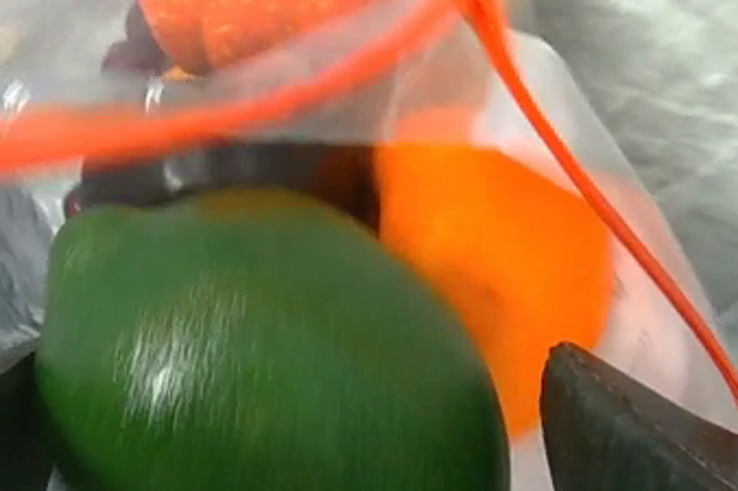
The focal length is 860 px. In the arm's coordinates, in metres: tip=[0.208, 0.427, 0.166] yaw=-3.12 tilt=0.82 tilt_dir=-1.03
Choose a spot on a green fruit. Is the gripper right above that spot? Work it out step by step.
Green fruit: at (269, 415)
Going straight down, the gripper lands at: (296, 361)
Gap right in the image ~ 0.015 m (measured parallel to the ground, though from here the point appears left of the landing spot)
Gap up in the image ~ 0.004 m
Image right, in the arm's axes = (cos(yaw), sin(yaw)) = (cos(-3.12), sin(-3.12)) = (-1.000, -0.022)
Image up, in the arm's axes = (-sin(yaw), cos(yaw)) = (0.022, -1.000)
Move = gap right * image right + gap up * image up = 0.015 * (-1.000, -0.022) + 0.004 * (0.022, -1.000) = (-0.015, -0.004) m
New position = tip + move = (0.208, 0.427) + (-0.015, -0.004) = (0.193, 0.423) m
Length of the move = sqrt((-0.015)**2 + (-0.004)**2) = 0.016 m
Lined up (within 0.02 m)? 0.016 < 0.02, so yes
